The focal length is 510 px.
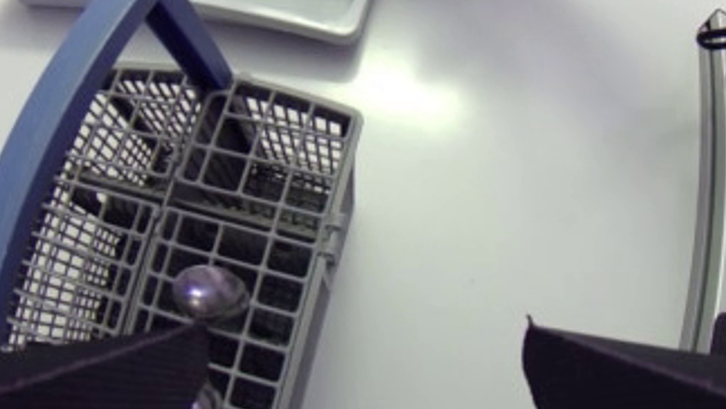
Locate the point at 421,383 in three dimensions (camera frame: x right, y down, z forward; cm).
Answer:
(3.6, 11.1, 30.2)

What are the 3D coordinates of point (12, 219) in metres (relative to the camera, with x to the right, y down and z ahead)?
(-0.089, 0.004, 0.107)

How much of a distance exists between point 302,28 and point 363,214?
0.14m

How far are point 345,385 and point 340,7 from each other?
0.28 meters

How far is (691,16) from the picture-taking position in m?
0.40

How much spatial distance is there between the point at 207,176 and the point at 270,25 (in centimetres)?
17.1

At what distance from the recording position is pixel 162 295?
201 mm

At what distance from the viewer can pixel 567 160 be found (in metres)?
0.35

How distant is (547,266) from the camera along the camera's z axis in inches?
12.79

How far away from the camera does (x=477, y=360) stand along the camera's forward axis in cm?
30.6

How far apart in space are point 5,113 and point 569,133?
0.46m

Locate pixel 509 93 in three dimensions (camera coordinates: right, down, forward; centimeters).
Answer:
(10.9, -8.3, 36.3)

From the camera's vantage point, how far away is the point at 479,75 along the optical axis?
1.203 ft

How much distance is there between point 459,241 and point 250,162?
16.4cm

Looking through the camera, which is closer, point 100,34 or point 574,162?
point 100,34

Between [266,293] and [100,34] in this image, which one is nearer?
[100,34]

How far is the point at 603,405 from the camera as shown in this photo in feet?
0.23

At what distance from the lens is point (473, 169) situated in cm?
34.4

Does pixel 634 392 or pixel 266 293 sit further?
pixel 266 293

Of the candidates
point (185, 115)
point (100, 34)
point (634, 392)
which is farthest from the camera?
point (185, 115)

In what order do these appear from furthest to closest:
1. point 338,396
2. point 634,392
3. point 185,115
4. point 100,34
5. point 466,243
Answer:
point 466,243 → point 338,396 → point 185,115 → point 100,34 → point 634,392

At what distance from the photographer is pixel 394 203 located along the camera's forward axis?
33.6cm

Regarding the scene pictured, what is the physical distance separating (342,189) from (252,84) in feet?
0.22
